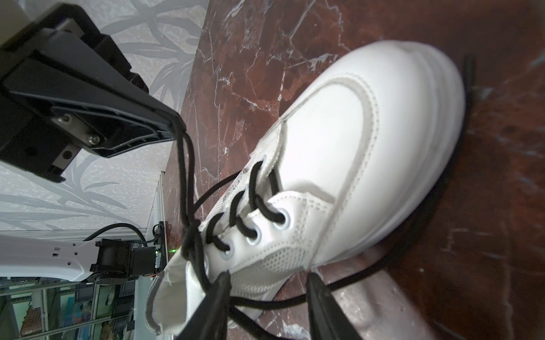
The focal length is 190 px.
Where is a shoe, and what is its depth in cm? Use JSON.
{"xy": [347, 163], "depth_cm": 7.6}
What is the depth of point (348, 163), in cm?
7.5
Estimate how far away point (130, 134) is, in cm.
13.8
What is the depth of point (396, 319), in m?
0.09
